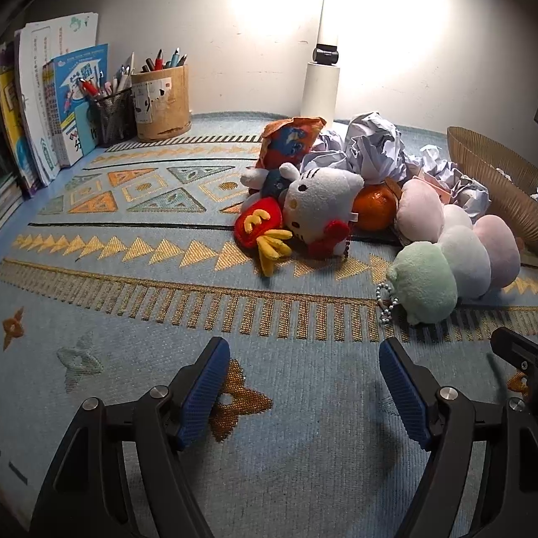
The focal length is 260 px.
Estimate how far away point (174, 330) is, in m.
0.132
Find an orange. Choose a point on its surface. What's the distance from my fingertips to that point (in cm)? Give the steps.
Where the fingertips would meet: at (301, 340), depth ≈ 13.1 cm
Orange: at (374, 208), depth ≈ 18.1 cm
Ahead = object depth - fingertip depth = 18.1 - 13.1 = 5.0 cm
Right of the fingertips ≈ 5.4 cm
Down from the fingertips ≈ -8.3 cm
Straight-line distance = √(ahead² + right² + down²) = √(5.0² + 5.4² + (-8.3)²) = 11.1 cm
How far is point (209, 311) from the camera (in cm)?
14.3
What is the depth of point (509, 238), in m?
0.142
